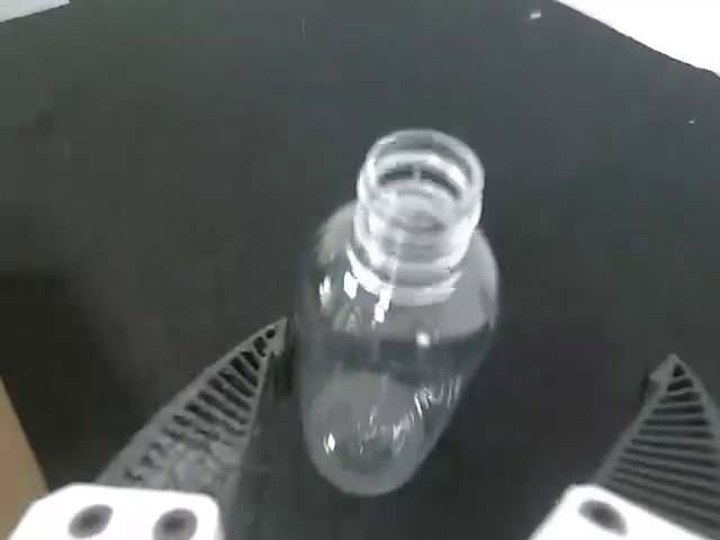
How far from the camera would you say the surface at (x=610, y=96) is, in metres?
0.269
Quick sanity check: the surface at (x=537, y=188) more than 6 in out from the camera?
yes
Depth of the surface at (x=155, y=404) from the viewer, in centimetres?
17.4
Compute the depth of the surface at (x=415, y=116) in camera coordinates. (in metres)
0.257
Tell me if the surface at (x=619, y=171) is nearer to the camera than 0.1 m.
no
